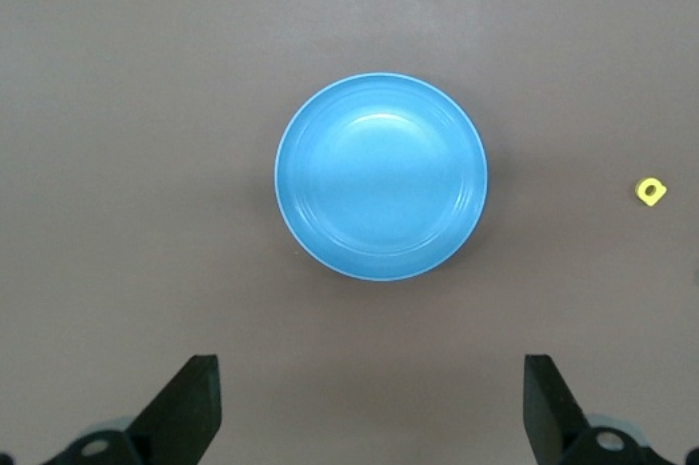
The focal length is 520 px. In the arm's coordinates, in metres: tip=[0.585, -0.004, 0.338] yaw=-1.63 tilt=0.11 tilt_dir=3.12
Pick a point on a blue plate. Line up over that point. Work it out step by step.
Blue plate: at (382, 177)
Where the gripper would land: (393, 165)
Error right in the image ≈ -0.010 m
Error up in the image ≈ -0.012 m
Image right, in the arm's axes = (cos(yaw), sin(yaw)) = (cos(-1.63), sin(-1.63)) = (-0.059, -0.998)
Image up, in the arm's axes = (-sin(yaw), cos(yaw)) = (0.998, -0.059)
Move = error right * image right + error up * image up = -0.010 * (-0.059, -0.998) + (-0.012) * (0.998, -0.059) = (-0.011, 0.011) m
Target = tip + move = (0.585, -0.004) + (-0.011, 0.011) = (0.574, 0.007) m
Distance to move = sqrt((-0.011)^2 + 0.011^2) = 0.016 m
Lined up before moving (within 0.02 m)? 0.016 < 0.02, so yes
